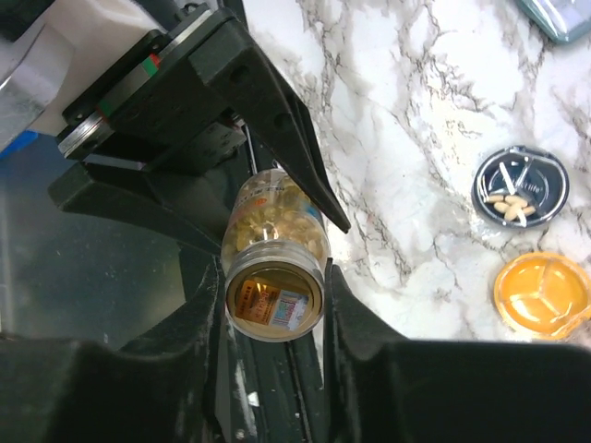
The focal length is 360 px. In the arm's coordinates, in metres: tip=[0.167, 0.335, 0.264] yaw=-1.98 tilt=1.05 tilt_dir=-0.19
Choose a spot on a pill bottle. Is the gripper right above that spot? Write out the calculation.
Pill bottle: pixel (275, 251)
Spot straight below the gripper: (283, 271)
Error right in the image ≈ 0.002 m
Error up in the image ≈ 0.007 m
Image right, in the arm's axes = (cos(yaw), sin(yaw)) = (cos(-1.98), sin(-1.98)) = (-0.398, -0.917)
Image up, in the arm's axes = (-sin(yaw), cos(yaw)) = (0.917, -0.398)
Move = error right · image right + error up · image up = 0.002 · (-0.398, -0.917) + 0.007 · (0.917, -0.398) = (0.006, -0.005) m
Target = tip + move = (0.167, 0.335) + (0.006, -0.005) = (0.173, 0.330) m
Length of the move = √(0.006² + (-0.005)²) = 0.008 m
Lined up (within 0.02 m)? 0.008 < 0.02, so yes
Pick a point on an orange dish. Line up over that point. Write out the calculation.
Orange dish: pixel (542, 295)
Spot straight below the gripper: (283, 271)
Error right in the image ≈ 0.147 m
Error up in the image ≈ -0.024 m
Image right, in the arm's axes = (cos(yaw), sin(yaw)) = (cos(-1.98), sin(-1.98)) = (-0.398, -0.917)
Image up, in the arm's axes = (-sin(yaw), cos(yaw)) = (0.917, -0.398)
Move = error right · image right + error up · image up = 0.147 · (-0.398, -0.917) + (-0.024) · (0.917, -0.398) = (-0.081, -0.125) m
Target = tip + move = (0.167, 0.335) + (-0.081, -0.125) = (0.086, 0.210) m
Length of the move = √((-0.081)² + (-0.125)²) = 0.149 m
Lined up to begin with (within 0.02 m)? 0.149 ≥ 0.02, so no
